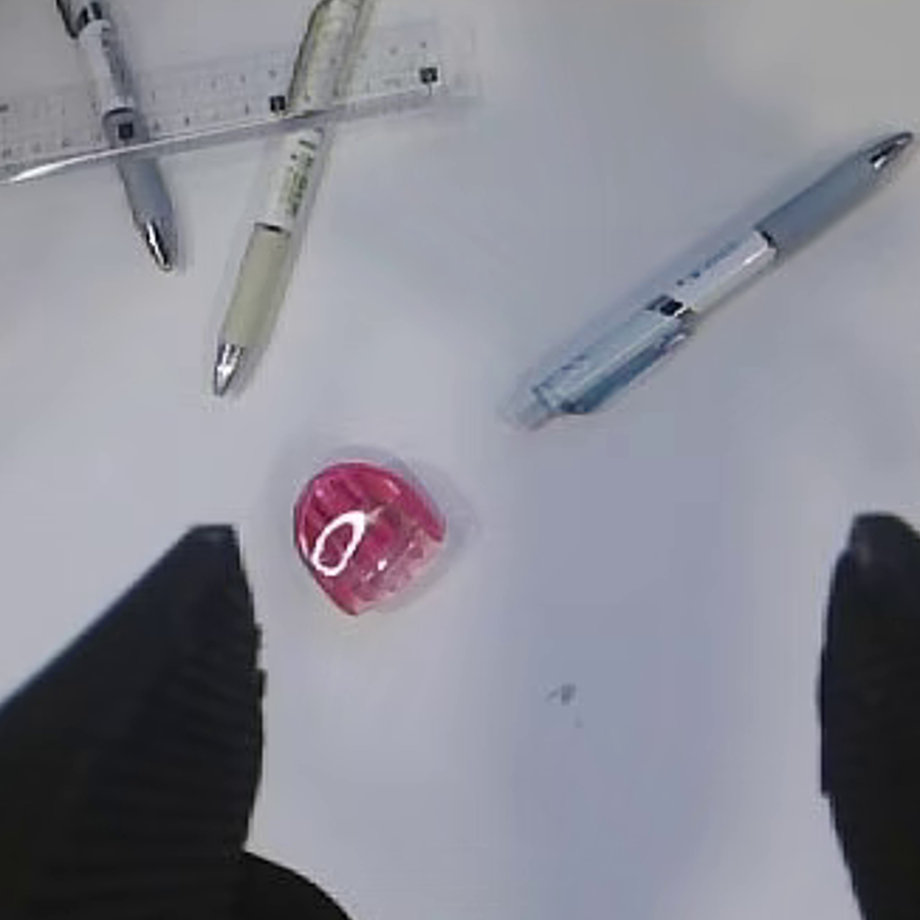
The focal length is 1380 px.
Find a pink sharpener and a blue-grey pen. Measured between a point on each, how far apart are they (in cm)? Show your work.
Pink sharpener: pixel (371, 537), depth ≈ 40.2 cm
Blue-grey pen: pixel (712, 280), depth ≈ 41.4 cm
Offset in the image plane ≈ 12.5 cm
Depth offset = 41.4 − 40.2 = 1.2 cm
Distance = √(offset in the image plane² + depth offset²) = √(12.5² + 1.2²) = 12.6 cm
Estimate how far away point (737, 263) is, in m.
0.414
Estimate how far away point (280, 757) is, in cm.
40.9
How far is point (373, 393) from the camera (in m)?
0.430
